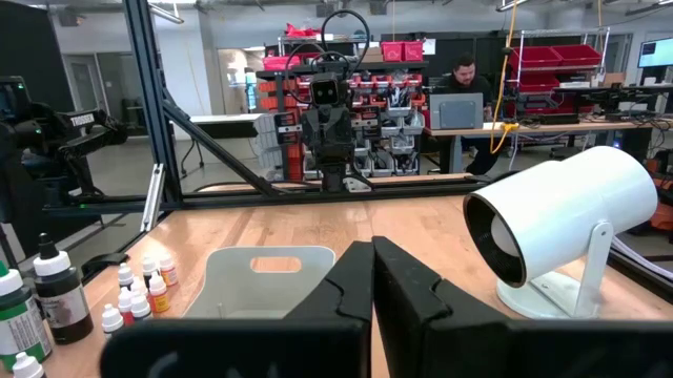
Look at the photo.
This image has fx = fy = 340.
Distance from the jaw tips to the white cap at (113, 320) along the approach axis? -> around 17.9 cm
What vertical offset, in the gripper frame, lies between the bottle at (59, 289) and the gripper's approach axis? -> 15.7 cm down
Is the white cap at (113, 320) sitting left or right of the fingertips? -> left
